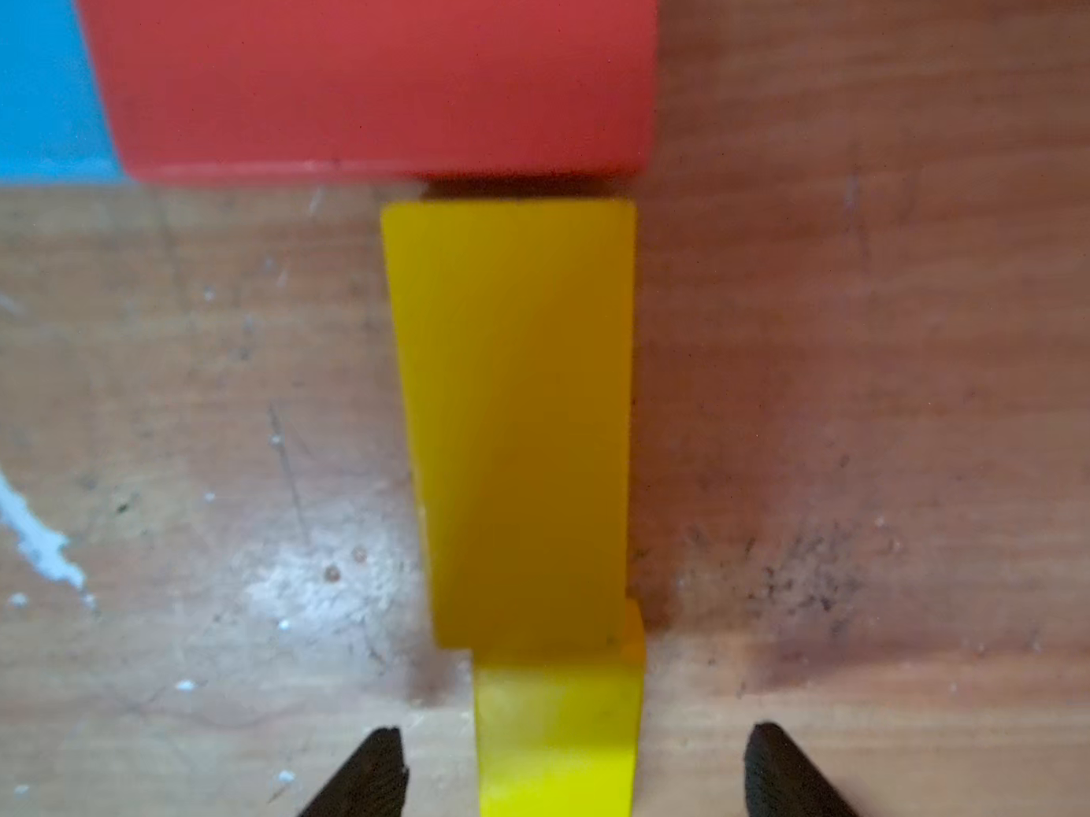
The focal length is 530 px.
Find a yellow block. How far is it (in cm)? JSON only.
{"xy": [559, 710], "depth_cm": 8.8}
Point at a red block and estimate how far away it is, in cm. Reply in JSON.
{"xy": [302, 86], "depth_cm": 6.0}
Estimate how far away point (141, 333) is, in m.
0.082
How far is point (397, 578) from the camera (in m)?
0.097
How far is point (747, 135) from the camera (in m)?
0.075
